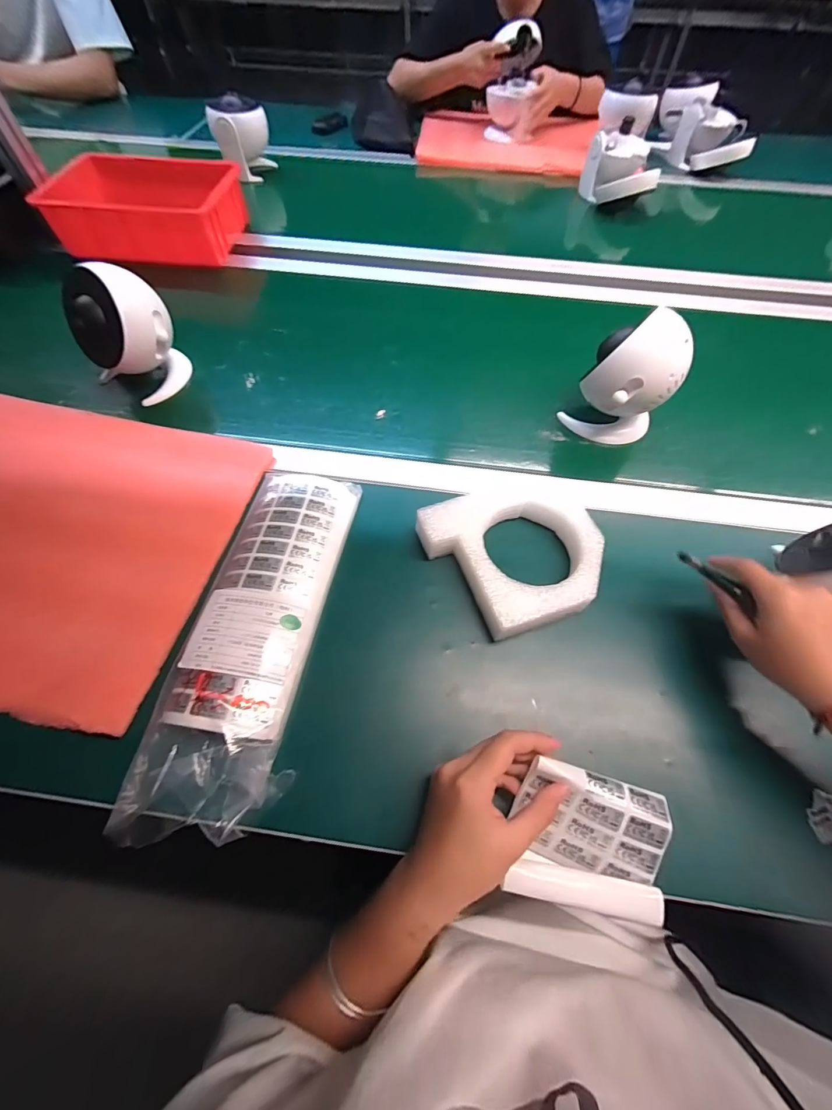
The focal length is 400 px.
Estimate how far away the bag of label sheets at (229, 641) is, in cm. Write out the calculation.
Edge pixels: (311, 476), (160, 840)
Real size ≈ 37.4 cm
Size in the image = √((311 - 160)² + (840 - 476)²) = 394 px
Distance from the camera = focal length × real size / size in the image = 400 × 37.4 / 394 = 38.0 cm
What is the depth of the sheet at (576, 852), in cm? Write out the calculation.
Edge pixels: (509, 811), (666, 850)
Real size ≈ 11.5 cm
Size in the image = √((666 - 509)² + (850 - 811)²) = 162 px
Distance from the camera = focal length × real size / size in the image = 400 × 11.5 / 162 = 28.4 cm
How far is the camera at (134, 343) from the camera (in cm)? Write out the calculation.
Edge pixels: (81, 263), (166, 401)
Real size ≈ 20.8 cm
Size in the image = √((166 - 81)² + (401 - 263)²) = 162 px
Distance from the camera = focal length × real size / size in the image = 400 × 20.8 / 162 = 51.4 cm
